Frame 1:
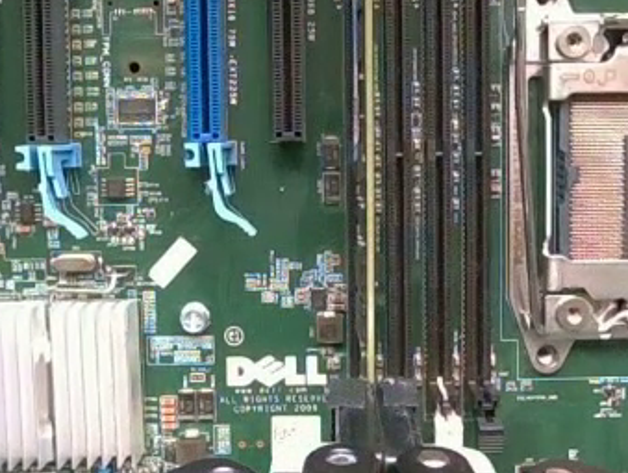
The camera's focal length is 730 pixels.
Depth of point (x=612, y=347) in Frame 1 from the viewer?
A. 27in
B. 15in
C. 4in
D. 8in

D. 8in

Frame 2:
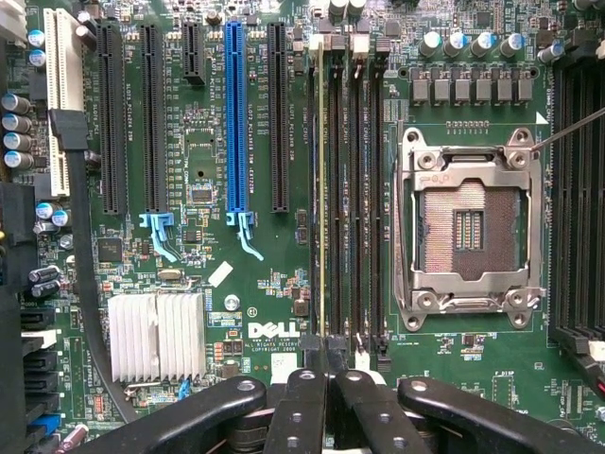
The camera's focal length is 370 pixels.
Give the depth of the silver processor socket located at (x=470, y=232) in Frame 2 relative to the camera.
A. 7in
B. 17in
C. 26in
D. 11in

A. 7in

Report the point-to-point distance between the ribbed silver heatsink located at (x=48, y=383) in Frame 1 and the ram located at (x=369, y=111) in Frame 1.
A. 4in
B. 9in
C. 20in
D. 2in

A. 4in

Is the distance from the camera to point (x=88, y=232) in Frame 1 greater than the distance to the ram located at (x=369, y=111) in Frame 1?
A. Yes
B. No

A. Yes

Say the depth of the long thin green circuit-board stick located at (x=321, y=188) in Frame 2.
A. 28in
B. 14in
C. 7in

C. 7in

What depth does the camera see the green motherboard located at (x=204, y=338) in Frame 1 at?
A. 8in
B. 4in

A. 8in

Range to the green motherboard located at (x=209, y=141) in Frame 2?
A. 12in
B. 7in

B. 7in

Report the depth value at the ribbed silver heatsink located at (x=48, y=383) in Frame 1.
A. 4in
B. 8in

B. 8in

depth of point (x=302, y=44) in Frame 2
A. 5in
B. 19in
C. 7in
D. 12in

C. 7in

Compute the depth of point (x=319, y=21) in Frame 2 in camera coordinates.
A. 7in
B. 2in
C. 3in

A. 7in

